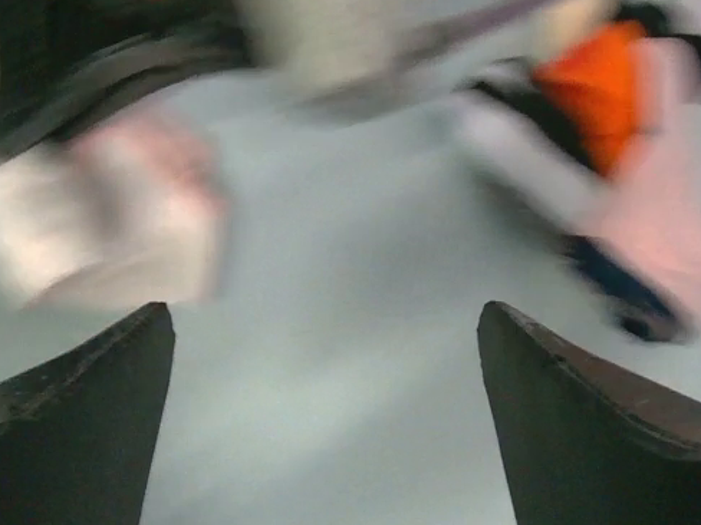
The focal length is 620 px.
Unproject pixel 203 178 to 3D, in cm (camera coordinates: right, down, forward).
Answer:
(-7.4, -4.2, 30.7)

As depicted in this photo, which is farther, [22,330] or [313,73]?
[22,330]

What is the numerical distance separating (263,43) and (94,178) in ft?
0.416

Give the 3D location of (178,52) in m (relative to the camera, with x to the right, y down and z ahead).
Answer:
(-0.054, -0.066, 0.188)

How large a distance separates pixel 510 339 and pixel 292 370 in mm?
206

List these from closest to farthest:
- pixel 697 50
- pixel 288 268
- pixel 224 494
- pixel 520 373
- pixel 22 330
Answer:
pixel 520 373
pixel 22 330
pixel 224 494
pixel 288 268
pixel 697 50

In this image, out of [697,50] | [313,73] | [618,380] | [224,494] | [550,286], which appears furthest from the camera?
[697,50]

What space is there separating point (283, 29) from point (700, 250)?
36.2cm

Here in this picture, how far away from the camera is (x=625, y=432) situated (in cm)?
7.9

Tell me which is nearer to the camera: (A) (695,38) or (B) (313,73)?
(B) (313,73)

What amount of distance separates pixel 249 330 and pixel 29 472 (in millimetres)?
233

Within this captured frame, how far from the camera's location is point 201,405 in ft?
0.954

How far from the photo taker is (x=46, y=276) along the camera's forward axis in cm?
24.6

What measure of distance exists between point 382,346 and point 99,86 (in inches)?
8.17

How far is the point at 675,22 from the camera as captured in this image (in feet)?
1.697

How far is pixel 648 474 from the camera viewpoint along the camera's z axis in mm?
73

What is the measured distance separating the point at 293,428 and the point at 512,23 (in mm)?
331

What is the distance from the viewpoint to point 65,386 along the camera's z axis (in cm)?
9.1

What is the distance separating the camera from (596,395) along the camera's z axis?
0.091 meters

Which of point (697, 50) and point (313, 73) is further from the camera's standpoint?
point (697, 50)

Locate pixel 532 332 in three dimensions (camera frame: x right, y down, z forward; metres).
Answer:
(0.035, 0.013, 0.120)

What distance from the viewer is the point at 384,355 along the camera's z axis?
1.152ft

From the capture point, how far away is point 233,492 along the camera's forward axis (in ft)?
0.962
